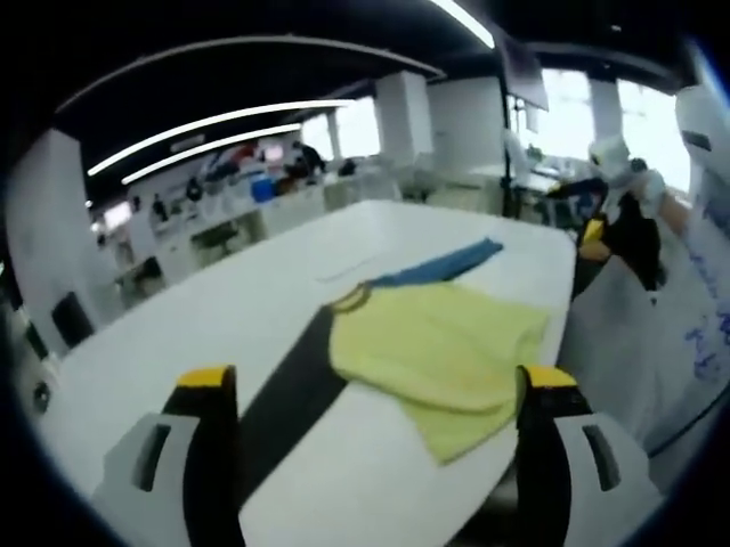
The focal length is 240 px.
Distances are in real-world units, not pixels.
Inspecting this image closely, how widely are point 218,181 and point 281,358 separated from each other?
6.452 meters

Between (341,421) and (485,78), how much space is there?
544.4cm

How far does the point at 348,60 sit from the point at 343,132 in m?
2.605

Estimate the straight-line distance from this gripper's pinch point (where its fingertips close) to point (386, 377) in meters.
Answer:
0.261

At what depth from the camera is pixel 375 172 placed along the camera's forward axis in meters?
2.697

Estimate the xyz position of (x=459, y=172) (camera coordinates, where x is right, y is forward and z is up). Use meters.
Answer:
(1.837, 4.773, 2.046)

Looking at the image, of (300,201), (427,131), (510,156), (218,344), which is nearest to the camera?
(218,344)

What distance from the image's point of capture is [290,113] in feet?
17.843

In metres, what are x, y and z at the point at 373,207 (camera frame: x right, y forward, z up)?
(-0.005, 1.297, 0.320)

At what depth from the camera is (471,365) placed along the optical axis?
1.139 ft

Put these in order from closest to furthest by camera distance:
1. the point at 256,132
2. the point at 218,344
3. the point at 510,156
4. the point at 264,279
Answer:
the point at 218,344 → the point at 264,279 → the point at 510,156 → the point at 256,132

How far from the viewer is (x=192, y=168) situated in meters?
4.630

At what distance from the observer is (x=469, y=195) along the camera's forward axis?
4.109 m

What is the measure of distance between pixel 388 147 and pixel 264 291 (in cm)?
460.0

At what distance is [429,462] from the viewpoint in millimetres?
222

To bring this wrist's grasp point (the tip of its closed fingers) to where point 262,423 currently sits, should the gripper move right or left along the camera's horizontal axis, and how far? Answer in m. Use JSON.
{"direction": "left", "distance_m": 0.169}

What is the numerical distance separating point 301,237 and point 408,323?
721 millimetres

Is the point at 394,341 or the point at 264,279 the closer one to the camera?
the point at 394,341

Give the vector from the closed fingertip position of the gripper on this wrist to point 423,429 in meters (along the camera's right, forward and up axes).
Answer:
(0.068, 0.141, -0.165)

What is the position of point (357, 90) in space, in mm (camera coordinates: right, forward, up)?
(-403, 4656, 4190)

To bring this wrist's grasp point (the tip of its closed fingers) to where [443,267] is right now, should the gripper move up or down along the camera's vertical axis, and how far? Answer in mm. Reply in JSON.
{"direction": "up", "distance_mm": 49}

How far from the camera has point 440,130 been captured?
4551mm

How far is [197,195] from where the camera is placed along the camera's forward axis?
4387mm

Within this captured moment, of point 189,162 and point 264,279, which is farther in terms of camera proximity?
point 189,162

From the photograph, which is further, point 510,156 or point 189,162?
point 189,162

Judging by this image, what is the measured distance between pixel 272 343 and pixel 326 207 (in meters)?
2.497

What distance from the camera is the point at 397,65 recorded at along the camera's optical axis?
3.424 m
